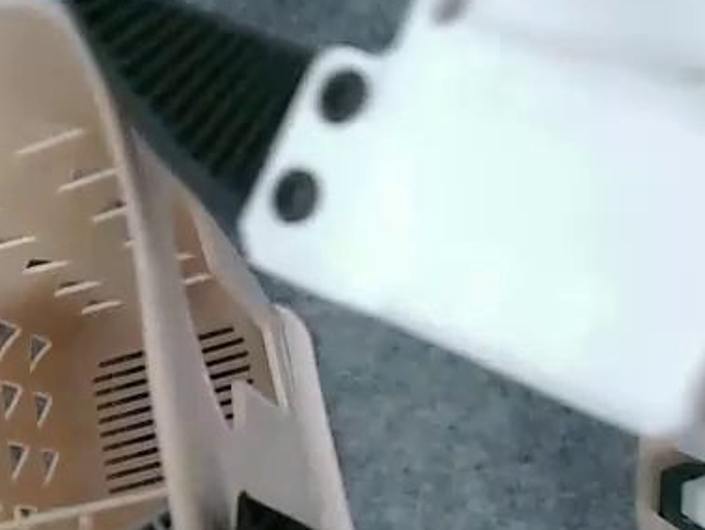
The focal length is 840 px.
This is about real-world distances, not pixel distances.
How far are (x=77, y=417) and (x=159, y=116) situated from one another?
176mm

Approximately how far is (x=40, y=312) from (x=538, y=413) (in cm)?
15.2

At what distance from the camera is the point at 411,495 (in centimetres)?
26.0

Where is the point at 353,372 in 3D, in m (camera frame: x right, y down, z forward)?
(0.000, 0.034, 0.263)

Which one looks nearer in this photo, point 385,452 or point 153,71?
point 153,71

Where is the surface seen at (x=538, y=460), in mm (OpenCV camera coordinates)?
(56, 59, 256)

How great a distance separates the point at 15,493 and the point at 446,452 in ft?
0.421

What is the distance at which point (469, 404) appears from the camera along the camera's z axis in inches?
10.18

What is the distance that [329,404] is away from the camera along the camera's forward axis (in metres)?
0.262

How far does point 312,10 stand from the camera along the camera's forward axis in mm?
266

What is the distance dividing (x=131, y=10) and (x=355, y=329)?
0.161 m

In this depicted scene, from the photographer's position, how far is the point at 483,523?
25.7 centimetres

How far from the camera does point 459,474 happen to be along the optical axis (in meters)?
0.258

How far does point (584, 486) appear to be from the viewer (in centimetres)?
25.4

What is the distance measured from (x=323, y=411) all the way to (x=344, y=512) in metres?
0.032

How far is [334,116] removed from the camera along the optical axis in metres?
0.092

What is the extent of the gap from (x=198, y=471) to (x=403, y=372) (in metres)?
0.151

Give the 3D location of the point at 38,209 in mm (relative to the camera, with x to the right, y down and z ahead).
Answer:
(-78, -14, 206)

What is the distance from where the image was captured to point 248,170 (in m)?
0.093
